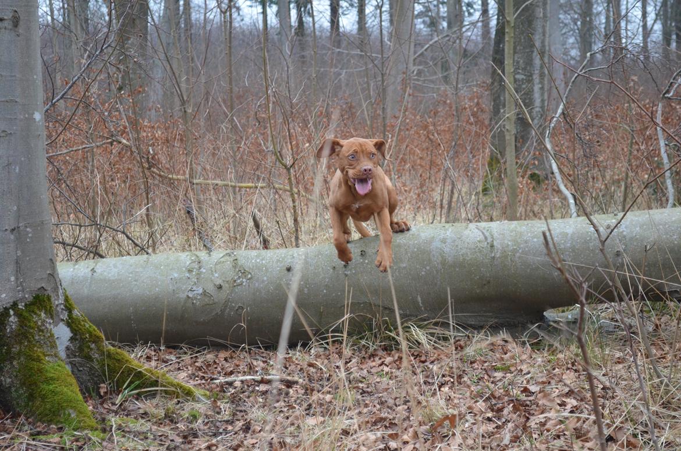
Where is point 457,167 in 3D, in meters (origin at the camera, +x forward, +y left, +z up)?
(7.95, -1.60, 0.79)

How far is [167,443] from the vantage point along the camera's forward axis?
291 cm

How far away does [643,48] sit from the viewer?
14.9 ft

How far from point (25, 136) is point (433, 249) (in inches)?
107

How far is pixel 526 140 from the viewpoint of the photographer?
380 inches

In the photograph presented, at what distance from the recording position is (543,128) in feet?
24.4

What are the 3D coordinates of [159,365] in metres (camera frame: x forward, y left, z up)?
(3.94, 1.23, -0.95)

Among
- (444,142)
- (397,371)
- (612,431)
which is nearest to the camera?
(612,431)

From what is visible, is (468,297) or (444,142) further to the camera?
(444,142)

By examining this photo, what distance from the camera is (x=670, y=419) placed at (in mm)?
2766

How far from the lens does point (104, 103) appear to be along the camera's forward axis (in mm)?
8117

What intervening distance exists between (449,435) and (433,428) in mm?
87

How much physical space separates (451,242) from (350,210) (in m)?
0.79

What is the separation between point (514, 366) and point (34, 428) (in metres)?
2.84

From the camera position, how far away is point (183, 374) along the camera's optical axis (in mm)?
4016

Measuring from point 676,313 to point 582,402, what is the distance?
172 cm

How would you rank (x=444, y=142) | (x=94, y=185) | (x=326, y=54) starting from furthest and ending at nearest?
(x=326, y=54) → (x=444, y=142) → (x=94, y=185)

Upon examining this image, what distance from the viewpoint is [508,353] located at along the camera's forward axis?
4113mm

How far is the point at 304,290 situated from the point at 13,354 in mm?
2006

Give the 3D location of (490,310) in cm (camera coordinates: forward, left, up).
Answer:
(431, -111, -63)

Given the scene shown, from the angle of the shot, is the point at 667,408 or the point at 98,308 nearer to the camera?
the point at 667,408

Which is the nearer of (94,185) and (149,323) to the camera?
(149,323)

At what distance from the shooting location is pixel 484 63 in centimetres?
1928
